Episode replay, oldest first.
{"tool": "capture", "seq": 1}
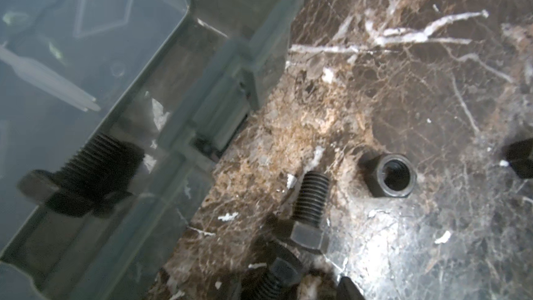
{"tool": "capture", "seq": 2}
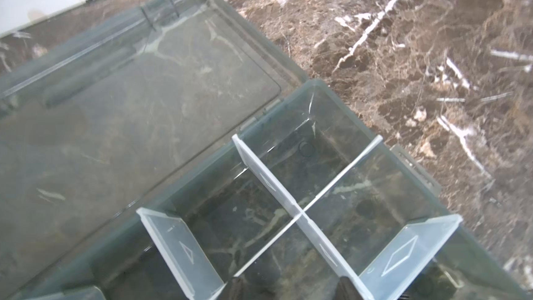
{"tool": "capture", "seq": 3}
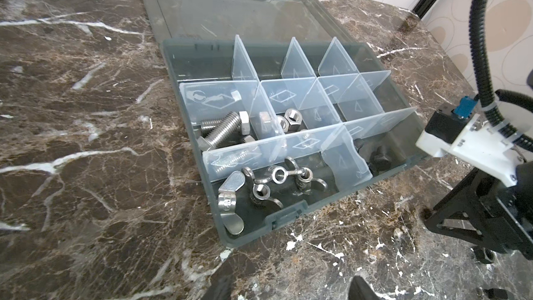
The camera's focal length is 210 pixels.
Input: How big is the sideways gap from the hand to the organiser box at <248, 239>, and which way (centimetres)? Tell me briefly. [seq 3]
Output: 3.0 cm to the left.
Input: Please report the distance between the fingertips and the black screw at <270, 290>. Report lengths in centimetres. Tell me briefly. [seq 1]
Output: Looks like 1.1 cm.
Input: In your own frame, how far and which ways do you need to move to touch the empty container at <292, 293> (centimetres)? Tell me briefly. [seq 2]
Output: Should be 0.3 cm to the right, 6.4 cm down and 4.0 cm forward.
